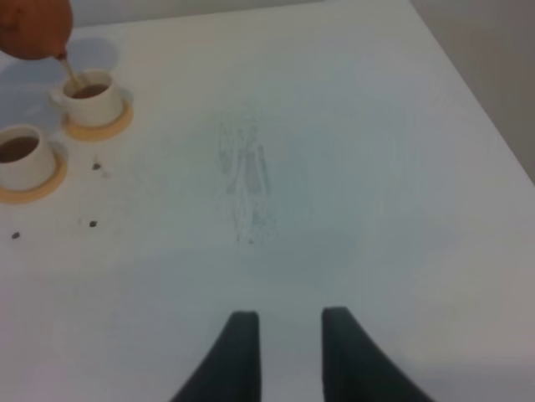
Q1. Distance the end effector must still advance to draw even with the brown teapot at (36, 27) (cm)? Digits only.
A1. 34.6

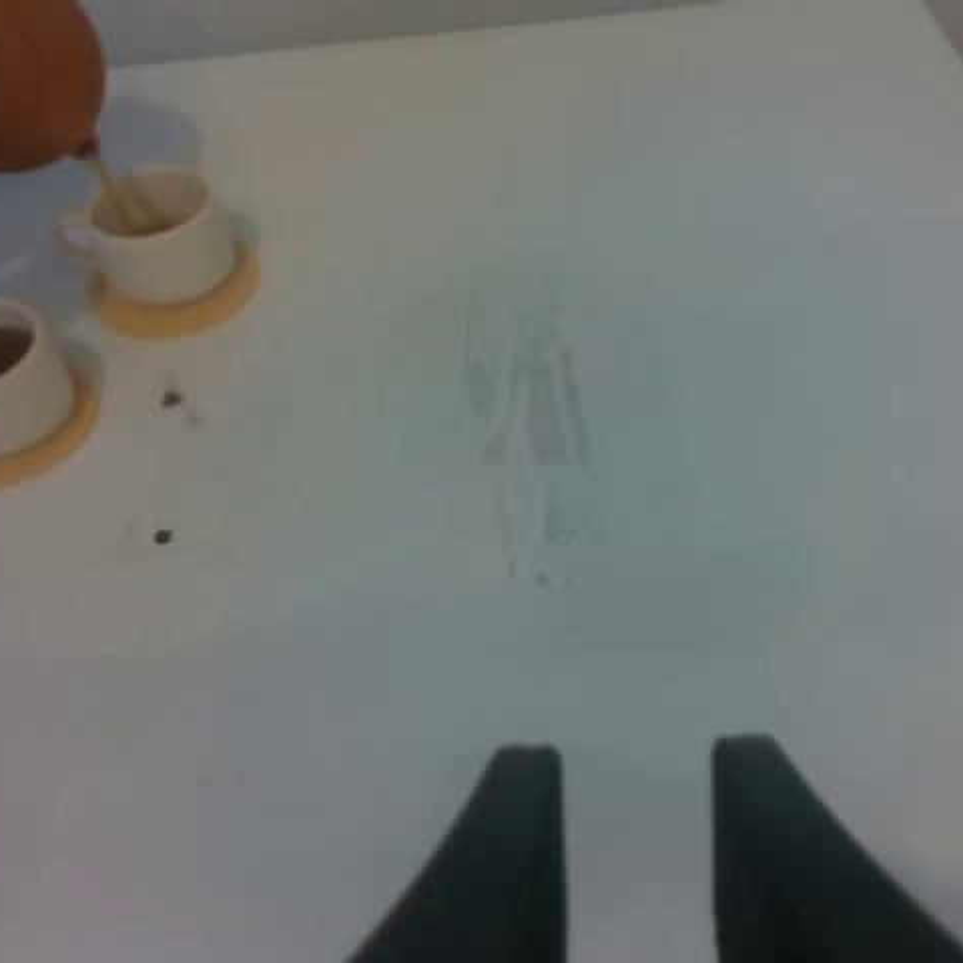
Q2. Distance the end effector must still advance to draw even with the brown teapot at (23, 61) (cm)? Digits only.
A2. 34.6

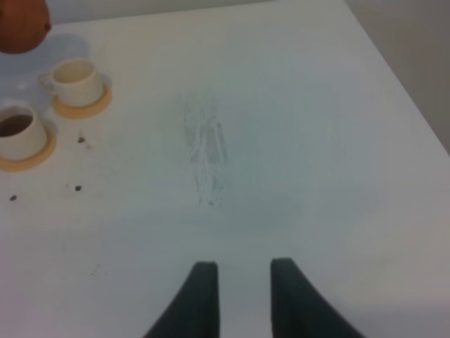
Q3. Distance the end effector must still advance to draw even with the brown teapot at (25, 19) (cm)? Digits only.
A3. 35.4

